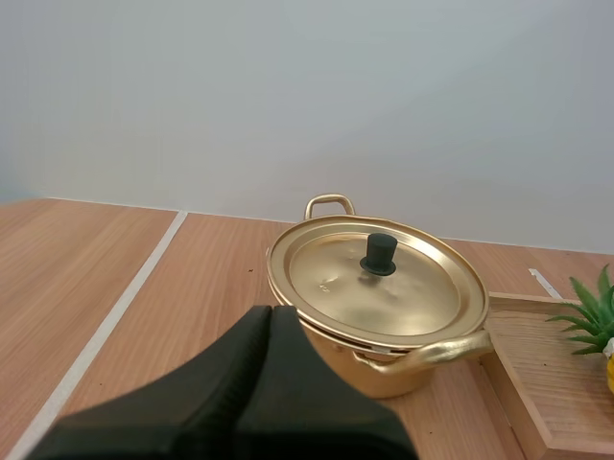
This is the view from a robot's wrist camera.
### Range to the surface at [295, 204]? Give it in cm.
48.6 centimeters

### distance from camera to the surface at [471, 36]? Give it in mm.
387 millimeters

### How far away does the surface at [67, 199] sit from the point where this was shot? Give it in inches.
19.1 inches

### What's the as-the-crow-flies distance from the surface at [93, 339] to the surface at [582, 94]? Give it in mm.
547 millimeters

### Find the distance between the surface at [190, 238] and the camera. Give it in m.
0.439 meters

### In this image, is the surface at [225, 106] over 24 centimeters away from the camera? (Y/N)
Y

